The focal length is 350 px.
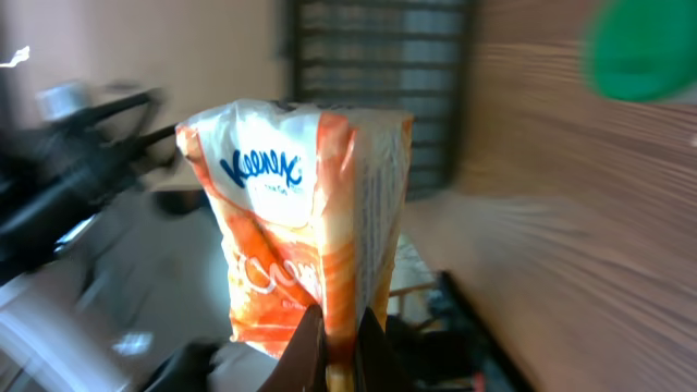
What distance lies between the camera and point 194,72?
90.0 centimetres

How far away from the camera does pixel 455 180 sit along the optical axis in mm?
578

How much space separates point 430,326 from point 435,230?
6.73 inches

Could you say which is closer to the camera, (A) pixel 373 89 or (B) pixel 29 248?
(B) pixel 29 248

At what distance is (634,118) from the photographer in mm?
283

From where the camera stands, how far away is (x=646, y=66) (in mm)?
191

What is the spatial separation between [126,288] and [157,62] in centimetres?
265.0

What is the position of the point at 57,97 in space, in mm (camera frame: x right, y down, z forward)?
(-287, -96, 348)

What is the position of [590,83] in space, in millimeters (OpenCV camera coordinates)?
(226, -102, 322)

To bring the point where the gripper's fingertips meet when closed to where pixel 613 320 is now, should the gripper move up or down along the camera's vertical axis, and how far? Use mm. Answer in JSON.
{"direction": "down", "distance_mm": 74}

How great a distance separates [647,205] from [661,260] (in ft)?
0.140

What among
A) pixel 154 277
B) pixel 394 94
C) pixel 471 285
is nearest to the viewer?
pixel 394 94

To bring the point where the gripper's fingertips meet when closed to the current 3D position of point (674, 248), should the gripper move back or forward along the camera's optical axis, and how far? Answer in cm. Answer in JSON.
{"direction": "forward", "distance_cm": 15.9}

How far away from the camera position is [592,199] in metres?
0.321

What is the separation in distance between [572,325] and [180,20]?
98.3 centimetres

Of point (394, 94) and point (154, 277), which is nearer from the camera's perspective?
point (394, 94)

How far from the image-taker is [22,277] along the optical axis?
35.5 cm

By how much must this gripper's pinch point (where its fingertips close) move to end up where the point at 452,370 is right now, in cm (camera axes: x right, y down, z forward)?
(15.7, 22.3, 41.8)

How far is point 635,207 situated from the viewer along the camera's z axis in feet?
0.926

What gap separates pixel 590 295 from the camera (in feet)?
1.063

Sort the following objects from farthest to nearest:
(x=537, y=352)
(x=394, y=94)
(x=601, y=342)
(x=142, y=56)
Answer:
1. (x=142, y=56)
2. (x=394, y=94)
3. (x=537, y=352)
4. (x=601, y=342)

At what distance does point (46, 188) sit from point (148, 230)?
2752 mm

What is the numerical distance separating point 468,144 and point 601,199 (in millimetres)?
245

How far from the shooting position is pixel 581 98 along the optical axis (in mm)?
333

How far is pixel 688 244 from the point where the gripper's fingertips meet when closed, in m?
0.284

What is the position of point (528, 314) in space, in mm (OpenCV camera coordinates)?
(212, 138, 406)
